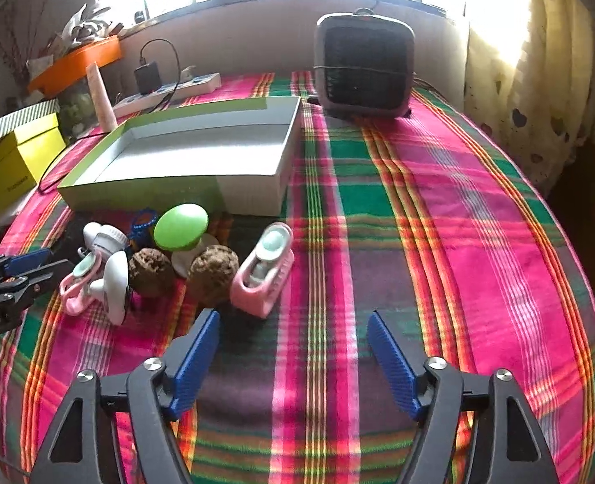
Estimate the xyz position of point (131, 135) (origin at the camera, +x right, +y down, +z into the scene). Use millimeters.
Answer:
(-229, -149, 273)

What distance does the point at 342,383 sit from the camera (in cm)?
10.3

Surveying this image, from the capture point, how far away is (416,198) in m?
0.18

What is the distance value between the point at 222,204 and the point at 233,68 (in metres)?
0.54

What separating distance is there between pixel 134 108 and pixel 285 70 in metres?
0.34

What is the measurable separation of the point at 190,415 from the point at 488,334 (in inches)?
6.54

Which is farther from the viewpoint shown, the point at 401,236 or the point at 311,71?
the point at 311,71

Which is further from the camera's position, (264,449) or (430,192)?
(430,192)

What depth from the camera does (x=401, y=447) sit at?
7.9 centimetres

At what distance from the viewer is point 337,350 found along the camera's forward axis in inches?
4.47

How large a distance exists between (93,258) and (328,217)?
6.41 inches

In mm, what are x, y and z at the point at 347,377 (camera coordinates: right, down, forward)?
(24, 63, 104)

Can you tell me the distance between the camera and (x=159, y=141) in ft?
0.86

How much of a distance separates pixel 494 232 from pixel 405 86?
188 mm

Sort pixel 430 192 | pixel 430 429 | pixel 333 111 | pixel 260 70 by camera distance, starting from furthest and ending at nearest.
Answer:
pixel 260 70 → pixel 333 111 → pixel 430 192 → pixel 430 429

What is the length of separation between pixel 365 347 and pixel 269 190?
0.11 m

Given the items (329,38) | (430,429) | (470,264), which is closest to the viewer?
(430,429)

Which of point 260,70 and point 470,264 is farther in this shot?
point 260,70

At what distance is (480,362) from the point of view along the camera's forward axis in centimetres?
9.9

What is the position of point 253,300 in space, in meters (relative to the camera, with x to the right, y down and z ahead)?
(-0.020, 0.027, 0.115)

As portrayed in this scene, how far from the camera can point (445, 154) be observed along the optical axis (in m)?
0.23

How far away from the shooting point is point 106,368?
0.10m

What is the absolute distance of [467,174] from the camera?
205 mm
